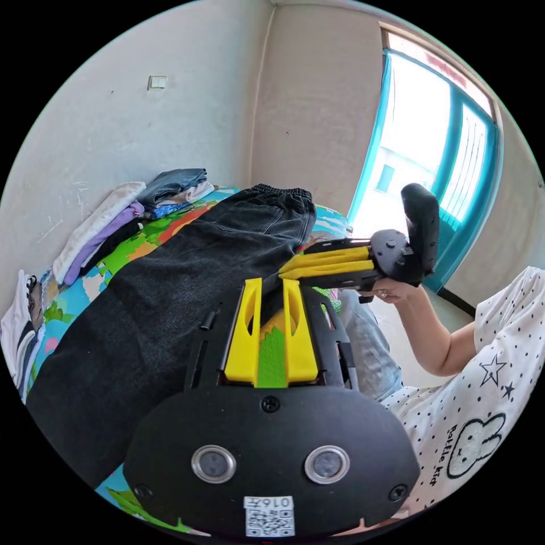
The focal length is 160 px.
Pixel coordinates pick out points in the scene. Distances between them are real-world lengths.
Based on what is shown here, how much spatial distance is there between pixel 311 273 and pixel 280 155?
1.804m

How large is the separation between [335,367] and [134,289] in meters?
0.371

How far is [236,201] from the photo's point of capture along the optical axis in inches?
21.42

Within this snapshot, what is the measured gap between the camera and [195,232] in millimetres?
400

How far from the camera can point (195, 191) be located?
0.596 m

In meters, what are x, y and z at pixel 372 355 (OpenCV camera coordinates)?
(0.261, 0.206, 0.358)

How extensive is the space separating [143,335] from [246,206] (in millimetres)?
479

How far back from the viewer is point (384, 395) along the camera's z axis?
298mm

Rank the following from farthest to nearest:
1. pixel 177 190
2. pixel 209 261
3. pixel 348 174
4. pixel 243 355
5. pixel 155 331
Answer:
pixel 348 174 > pixel 177 190 > pixel 209 261 > pixel 155 331 > pixel 243 355

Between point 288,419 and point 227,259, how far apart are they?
321 millimetres

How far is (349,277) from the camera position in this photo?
0.145m

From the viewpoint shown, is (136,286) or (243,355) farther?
(136,286)

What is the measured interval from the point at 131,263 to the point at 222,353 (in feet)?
1.330

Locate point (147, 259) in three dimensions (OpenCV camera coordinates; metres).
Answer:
(-0.315, -0.046, 0.316)

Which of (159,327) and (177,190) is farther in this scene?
(177,190)

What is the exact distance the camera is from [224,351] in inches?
2.73

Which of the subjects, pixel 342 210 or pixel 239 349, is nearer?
pixel 239 349

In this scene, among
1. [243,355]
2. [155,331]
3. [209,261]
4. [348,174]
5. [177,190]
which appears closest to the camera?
[243,355]

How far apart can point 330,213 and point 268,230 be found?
14.76 inches

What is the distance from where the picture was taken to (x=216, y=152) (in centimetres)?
101.9

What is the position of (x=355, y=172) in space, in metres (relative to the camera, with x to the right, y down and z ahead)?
(0.780, -1.038, 1.254)

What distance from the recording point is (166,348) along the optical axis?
191mm

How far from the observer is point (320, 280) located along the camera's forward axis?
0.154 m
